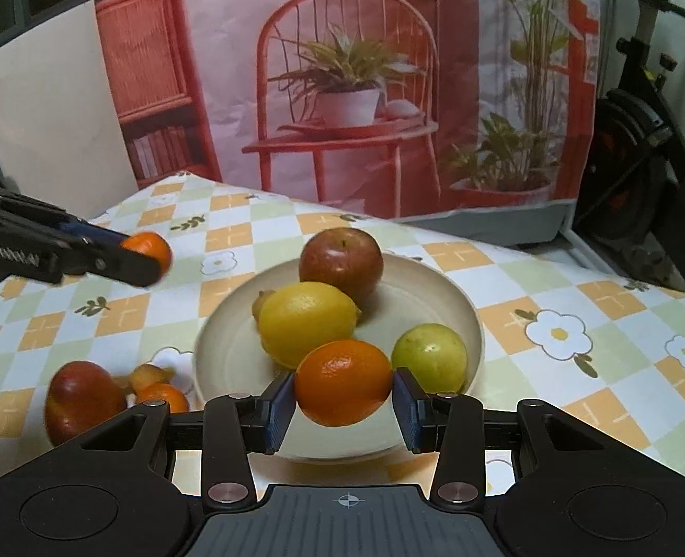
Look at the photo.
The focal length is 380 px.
Judge whether the spot at (367, 45) lies more than 1000 millimetres away from the camera.
Answer:
no
Who's closer to the camera, the spot at (383, 312) or the spot at (227, 460)?
Answer:
spot at (227, 460)
Compute the depth of the spot at (143, 20) in camera coordinates. I need it in millimetres. A rough figure will do.
Answer:
617
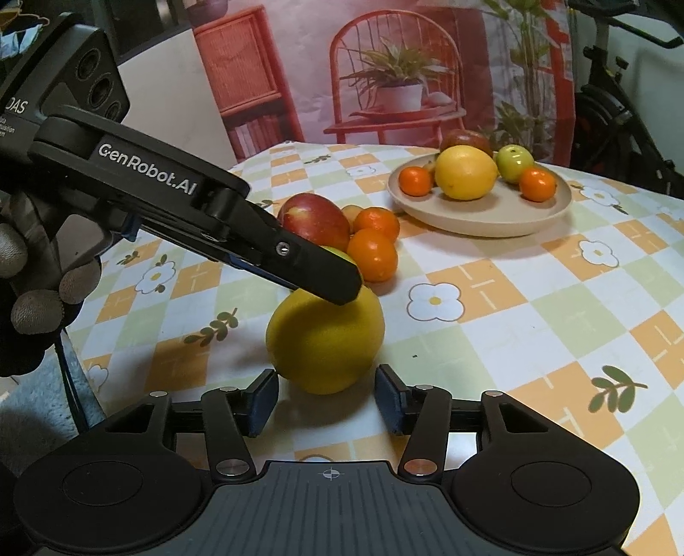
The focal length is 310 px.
Judge whether the spot at (85, 229) lies more than 200 millimetres away from the camera.
Answer:
no
Who's closer to the camera, the spot at (456, 291) or the spot at (306, 31)?
Answer:
spot at (456, 291)
Compute the depth of the spot at (501, 293) in camera coordinates. I need it in millimetres. A rough figure will do.
Answer:
197
